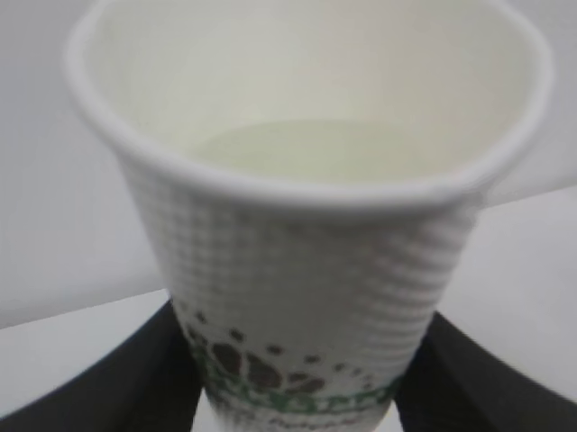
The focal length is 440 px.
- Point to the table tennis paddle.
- Not in this picture
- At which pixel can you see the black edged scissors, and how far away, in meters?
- No black edged scissors in this image
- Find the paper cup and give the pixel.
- <306, 243>
